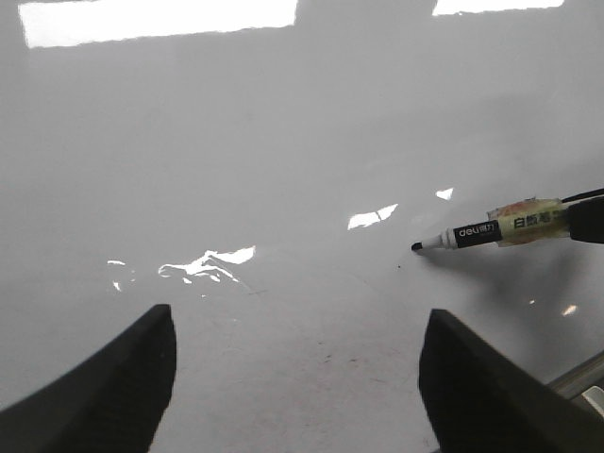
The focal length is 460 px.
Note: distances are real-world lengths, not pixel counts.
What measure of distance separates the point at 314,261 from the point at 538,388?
203 millimetres

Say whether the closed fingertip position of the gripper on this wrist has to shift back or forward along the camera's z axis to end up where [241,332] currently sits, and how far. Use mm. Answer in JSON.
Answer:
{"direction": "forward", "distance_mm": 142}

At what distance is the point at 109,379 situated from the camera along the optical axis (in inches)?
3.07

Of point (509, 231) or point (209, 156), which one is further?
point (509, 231)

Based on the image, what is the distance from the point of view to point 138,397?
0.087m

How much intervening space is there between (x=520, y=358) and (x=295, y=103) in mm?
245

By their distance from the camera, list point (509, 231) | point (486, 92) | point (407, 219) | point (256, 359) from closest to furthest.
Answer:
point (256, 359), point (509, 231), point (407, 219), point (486, 92)

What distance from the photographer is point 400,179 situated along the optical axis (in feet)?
1.034

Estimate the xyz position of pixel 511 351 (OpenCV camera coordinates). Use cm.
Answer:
(15.1, 10.4, 33.9)

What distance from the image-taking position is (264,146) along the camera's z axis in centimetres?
27.6

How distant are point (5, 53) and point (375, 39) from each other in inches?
8.58

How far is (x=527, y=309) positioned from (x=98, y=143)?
31.2cm

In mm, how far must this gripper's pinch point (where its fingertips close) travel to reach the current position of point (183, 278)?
147

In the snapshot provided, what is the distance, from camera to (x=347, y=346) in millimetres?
284

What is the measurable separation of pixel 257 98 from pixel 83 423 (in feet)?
0.760

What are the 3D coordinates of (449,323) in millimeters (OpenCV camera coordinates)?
(33, 26, 104)

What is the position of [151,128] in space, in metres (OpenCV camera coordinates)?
(-0.081, -0.042, 0.250)

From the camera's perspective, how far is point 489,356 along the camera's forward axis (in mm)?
91

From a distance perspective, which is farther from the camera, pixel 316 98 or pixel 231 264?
pixel 316 98

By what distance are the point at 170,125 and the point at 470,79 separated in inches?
8.95

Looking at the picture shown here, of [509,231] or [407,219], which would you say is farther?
[407,219]

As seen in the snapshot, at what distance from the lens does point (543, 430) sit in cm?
6.8

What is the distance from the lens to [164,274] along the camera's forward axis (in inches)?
9.65

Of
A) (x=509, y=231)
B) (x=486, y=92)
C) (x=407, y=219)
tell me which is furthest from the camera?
(x=486, y=92)

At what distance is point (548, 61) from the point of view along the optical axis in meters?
0.394

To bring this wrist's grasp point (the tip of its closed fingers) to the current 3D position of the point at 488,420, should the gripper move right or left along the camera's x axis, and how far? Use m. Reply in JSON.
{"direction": "right", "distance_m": 0.032}

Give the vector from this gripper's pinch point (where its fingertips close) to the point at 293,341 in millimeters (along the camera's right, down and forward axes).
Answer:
(-5, 44, 154)
